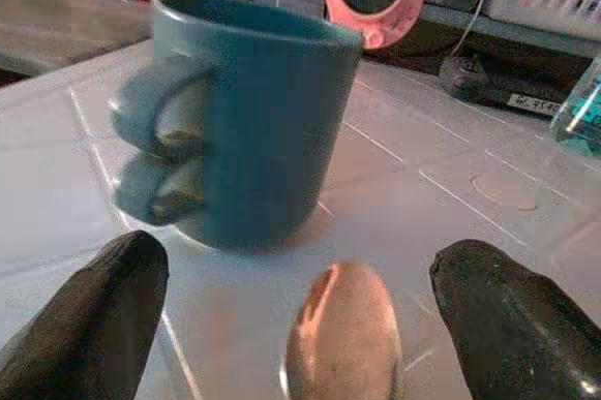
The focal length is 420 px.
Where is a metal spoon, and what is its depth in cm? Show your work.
Location: (344, 351)
Edges: (284, 363), (398, 382)
Span in the image = √((398 - 284)² + (382 - 363)²) = 116 px
Physical span ≈ 3.6 cm
Depth = focal length · physical span / span in the image = 420 · 3.6 / 116 = 13.0 cm
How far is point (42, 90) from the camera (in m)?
0.286
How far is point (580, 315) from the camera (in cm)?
6.8
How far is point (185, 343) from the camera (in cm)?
13.9
